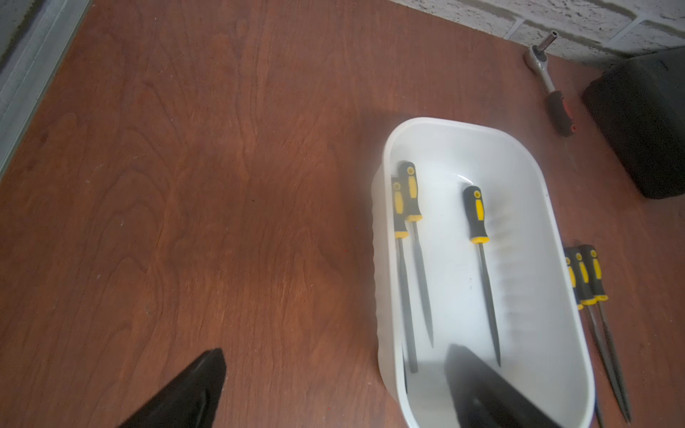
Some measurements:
the black-and-yellow handle seen at (407,170) lateral offset from the jaws: Right: 8 centimeters
the white storage box seen at (460,153) depth along approach from the fingertips: 22 centimeters
fingertips to the black-and-yellow handle seen at (407,170) along approach axis: 20 centimeters
L/R of the white storage box seen at (460,153) w.r.t. gripper: Right
